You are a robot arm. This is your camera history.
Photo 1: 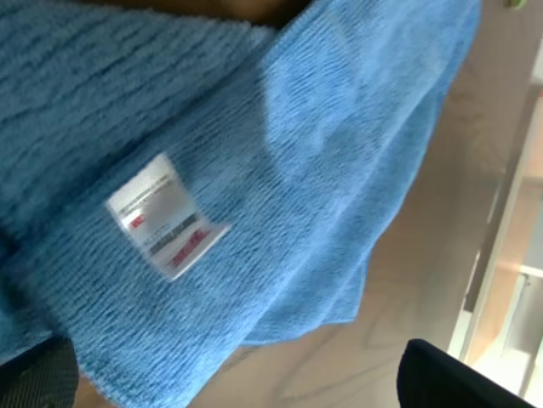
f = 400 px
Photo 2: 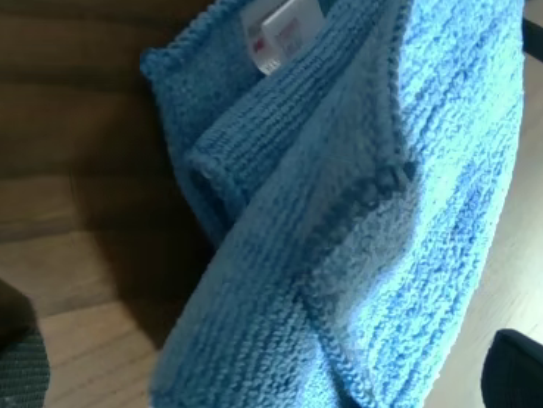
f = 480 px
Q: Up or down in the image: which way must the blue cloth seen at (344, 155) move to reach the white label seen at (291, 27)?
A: up
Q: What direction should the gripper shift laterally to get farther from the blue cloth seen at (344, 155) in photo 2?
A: left
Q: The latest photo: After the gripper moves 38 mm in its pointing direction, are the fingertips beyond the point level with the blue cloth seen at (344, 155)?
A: yes
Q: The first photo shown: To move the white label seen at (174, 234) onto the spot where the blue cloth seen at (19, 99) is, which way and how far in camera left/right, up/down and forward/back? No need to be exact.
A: 26 mm to the left, 29 mm up, 32 mm back
